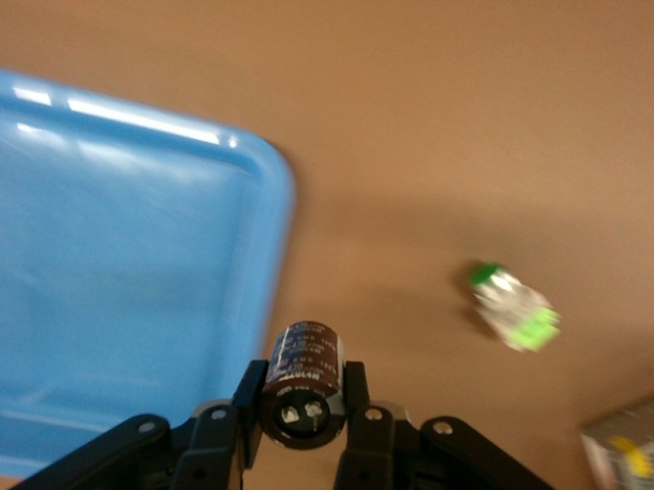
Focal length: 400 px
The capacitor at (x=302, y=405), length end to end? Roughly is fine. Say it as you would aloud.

Two inches

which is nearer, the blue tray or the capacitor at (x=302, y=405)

The capacitor

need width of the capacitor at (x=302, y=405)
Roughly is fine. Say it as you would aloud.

One inch

